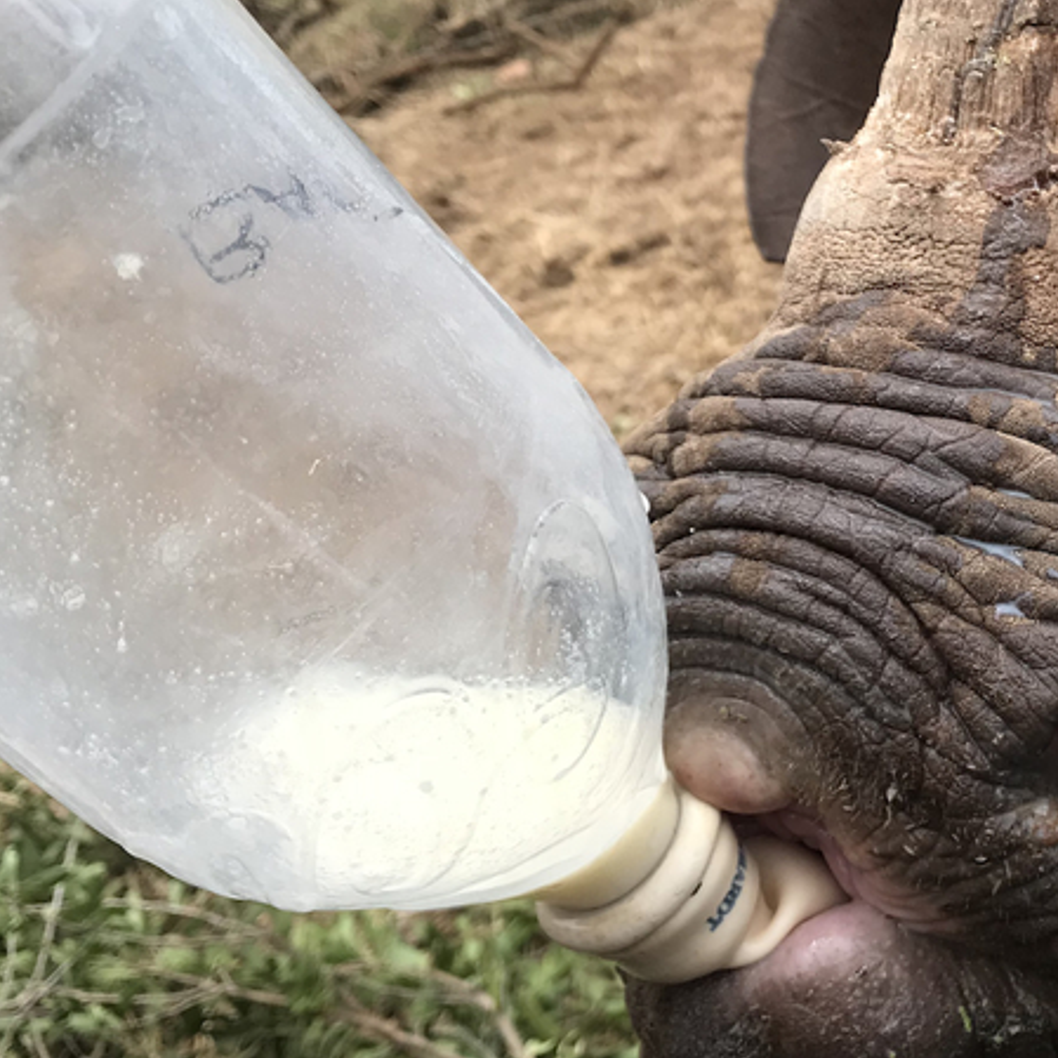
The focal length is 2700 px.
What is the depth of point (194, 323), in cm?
53.6
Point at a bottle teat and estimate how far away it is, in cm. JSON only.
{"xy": [686, 894], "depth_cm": 54.3}
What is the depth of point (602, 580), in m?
0.564
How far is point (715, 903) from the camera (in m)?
0.551
